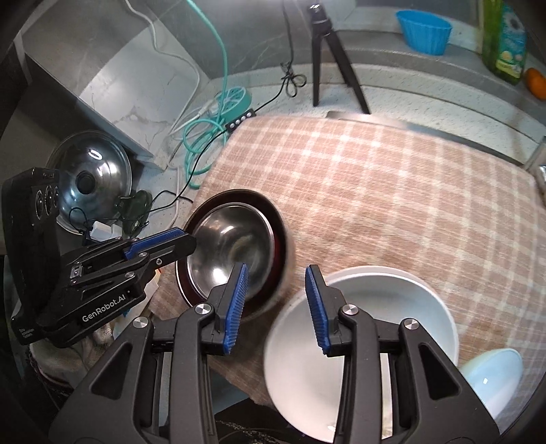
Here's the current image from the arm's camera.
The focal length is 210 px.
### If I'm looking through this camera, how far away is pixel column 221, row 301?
It's about 87 mm away.

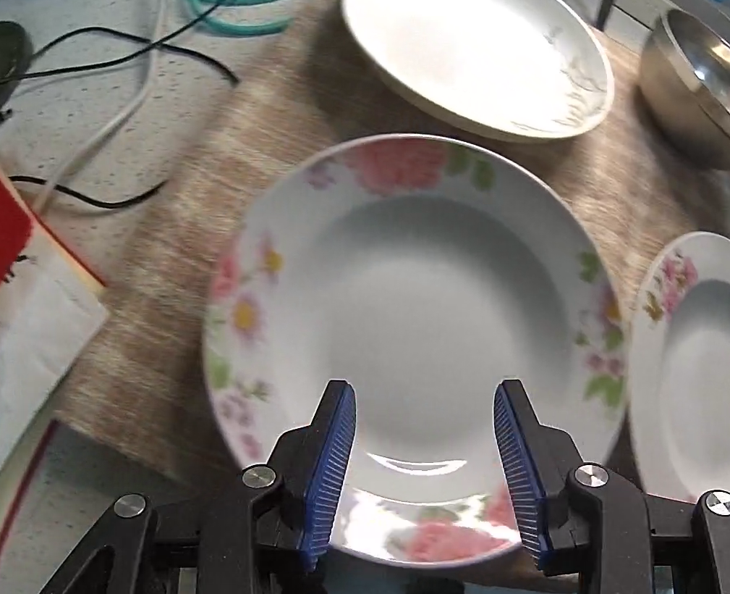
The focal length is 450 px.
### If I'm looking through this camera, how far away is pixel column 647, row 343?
It's about 190 mm away.

